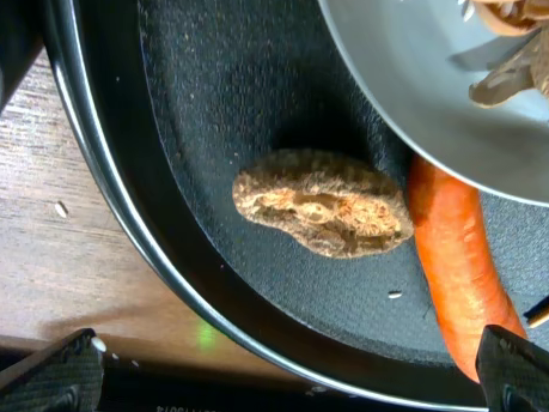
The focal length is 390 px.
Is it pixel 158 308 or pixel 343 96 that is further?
pixel 158 308

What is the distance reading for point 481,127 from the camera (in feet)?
0.358

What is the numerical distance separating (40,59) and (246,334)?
0.129 m

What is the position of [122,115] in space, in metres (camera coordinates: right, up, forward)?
(-0.043, 0.026, 0.113)

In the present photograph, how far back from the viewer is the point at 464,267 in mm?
129

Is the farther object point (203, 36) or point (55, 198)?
point (55, 198)

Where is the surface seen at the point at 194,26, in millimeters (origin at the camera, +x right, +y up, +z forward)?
(-22, 48, 106)

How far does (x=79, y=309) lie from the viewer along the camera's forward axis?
0.211 metres

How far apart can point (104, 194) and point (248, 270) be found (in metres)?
0.073

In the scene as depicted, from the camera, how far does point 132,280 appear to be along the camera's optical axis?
0.190 m

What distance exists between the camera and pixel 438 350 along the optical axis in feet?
0.700

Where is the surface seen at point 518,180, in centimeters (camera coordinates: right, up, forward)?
(7.0, 0.7, 10.7)

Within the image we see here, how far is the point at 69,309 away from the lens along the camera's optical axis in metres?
0.211

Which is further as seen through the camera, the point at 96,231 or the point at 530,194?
the point at 96,231

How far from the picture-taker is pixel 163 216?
137 millimetres

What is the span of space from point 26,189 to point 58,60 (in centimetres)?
7.8

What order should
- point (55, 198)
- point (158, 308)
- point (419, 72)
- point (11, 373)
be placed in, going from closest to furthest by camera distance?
point (11, 373)
point (419, 72)
point (55, 198)
point (158, 308)

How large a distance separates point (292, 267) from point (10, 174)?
116 millimetres

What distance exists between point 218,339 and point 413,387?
11.4 centimetres

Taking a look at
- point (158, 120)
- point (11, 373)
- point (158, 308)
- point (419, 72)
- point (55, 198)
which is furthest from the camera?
point (158, 308)

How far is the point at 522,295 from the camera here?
176 millimetres

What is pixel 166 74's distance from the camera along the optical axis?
11.6 centimetres

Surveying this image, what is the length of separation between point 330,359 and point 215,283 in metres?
0.084
